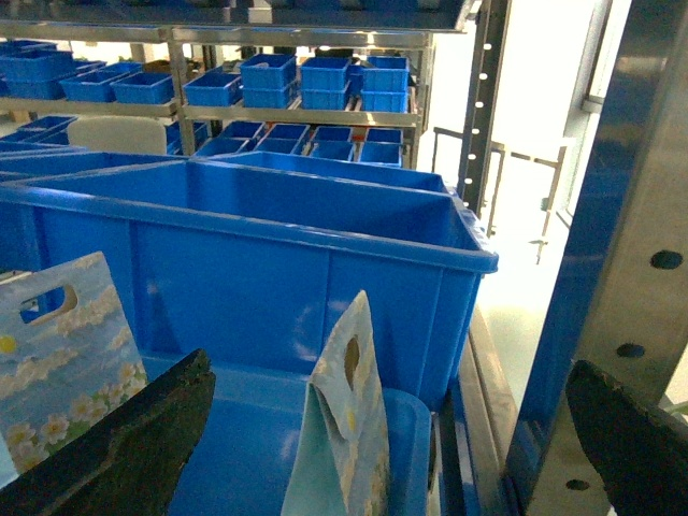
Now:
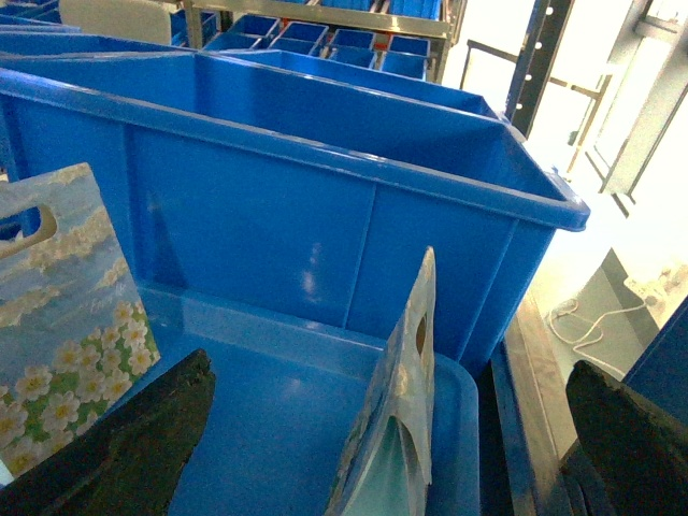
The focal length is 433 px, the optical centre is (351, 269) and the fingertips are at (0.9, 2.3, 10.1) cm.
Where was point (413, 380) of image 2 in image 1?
[332, 368]
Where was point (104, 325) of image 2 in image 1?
[112, 382]
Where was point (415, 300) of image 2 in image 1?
[344, 323]
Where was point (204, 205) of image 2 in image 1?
[196, 281]
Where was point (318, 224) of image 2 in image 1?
[289, 288]
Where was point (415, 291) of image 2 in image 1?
[344, 318]
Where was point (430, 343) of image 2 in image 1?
[371, 366]
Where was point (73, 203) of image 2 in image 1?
[90, 283]
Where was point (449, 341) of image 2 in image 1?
[409, 379]
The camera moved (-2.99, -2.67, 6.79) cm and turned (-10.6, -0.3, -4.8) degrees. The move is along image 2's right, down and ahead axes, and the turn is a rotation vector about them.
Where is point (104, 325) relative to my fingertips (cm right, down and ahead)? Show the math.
In image 1: (112, 382)
Lens distortion: small
Without the rotation = (112, 382) rotated by (10.6, 0.3, 4.8) degrees = (116, 280)
Shift in y = 280 - 325 = -45 px
Pixels from centre = 280 - 269 = 11 px
Depth = (focal length * move down - pixels from centre * move ahead) / shift = (433 * (-2.67) - 11 * 6.79) / (-45) = (-1156.11 - 74.69) / (-45) = -1230.8 / (-45) = 27.4 cm
Right of the camera = (x - centre x) * depth / focal length = (104 - 351) * 27.4 / 433 = -15.6 cm
Down from the camera = (y - centre y) * depth / focal length = (325 - 269) * 27.4 / 433 = 3.5 cm
Offset = (right, down, depth) - fingertips = (-15.6, 3.5, 27.4) - (0.9, 2.3, 10.1) = (-16.5, 1.2, 17.3) cm
If I closed now, would that point be between the fingertips? no
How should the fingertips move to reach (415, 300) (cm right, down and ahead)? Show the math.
In image 1: (344, 323)
Lens distortion: small
Without the rotation = (344, 323) rotated by (10.6, 0.3, 4.8) degrees = (345, 242)
Shift in x = 345 - 415 = -70 px
Pixels from centre = 345 - 351 = -6 px
Depth = (focal length * move right - pixels from centre * move ahead) / shift = (433 * (-2.99) - (-6) * 6.79) / (-70) = (-1294.67 - (-40.74)) / (-70) = -1253.93 / (-70) = 17.9 cm
Right of the camera = (x - centre x) * depth / focal length = (415 - 351) * 17.9 / 433 = 2.6 cm
Down from the camera = (y - centre y) * depth / focal length = (300 - 269) * 17.9 / 433 = 1.3 cm
Offset = (right, down, depth) - fingertips = (2.6, 1.3, 17.9) - (0.9, 2.3, 10.1) = (1.7, -1.0, 7.8) cm
If I closed now, would that point be between the fingertips? no
